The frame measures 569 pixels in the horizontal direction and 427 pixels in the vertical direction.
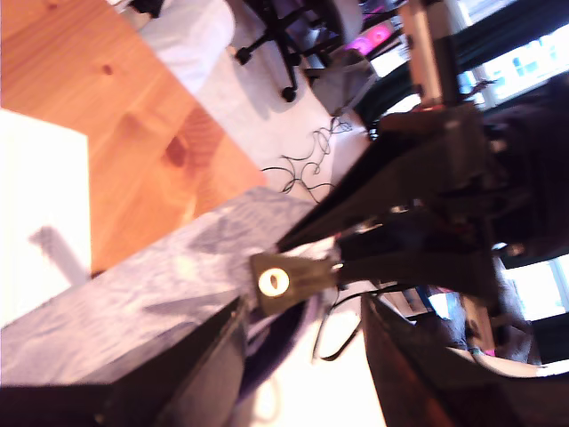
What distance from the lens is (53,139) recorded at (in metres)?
0.299

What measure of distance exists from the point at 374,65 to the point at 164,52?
228.6 cm

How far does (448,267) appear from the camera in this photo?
0.563 ft

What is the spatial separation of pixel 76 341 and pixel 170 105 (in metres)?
0.299

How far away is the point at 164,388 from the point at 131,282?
0.394 ft

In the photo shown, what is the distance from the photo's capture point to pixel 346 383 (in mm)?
494

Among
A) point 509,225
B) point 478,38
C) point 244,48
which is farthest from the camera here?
point 478,38

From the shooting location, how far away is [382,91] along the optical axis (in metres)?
3.301

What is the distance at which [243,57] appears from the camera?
2.124 m

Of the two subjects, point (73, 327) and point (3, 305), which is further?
point (3, 305)

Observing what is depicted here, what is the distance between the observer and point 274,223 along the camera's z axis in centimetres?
19.7

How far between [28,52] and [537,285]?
3.746m

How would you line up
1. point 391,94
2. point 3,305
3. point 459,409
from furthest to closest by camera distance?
point 391,94 → point 3,305 → point 459,409

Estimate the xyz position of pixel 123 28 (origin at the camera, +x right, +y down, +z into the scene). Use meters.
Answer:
(-0.165, -0.187, 0.397)

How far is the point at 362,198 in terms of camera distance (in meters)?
0.167

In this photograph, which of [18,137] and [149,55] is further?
[149,55]

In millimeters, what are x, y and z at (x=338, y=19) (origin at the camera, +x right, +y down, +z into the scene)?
(248, -1037, 2105)

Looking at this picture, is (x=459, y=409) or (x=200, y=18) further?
(x=200, y=18)

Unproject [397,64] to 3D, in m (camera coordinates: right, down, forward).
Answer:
(0.880, -1.264, 3.319)

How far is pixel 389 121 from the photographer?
191 millimetres

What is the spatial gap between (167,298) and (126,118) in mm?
241

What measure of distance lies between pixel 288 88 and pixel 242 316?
8.099 feet

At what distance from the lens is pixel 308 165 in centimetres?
241.5
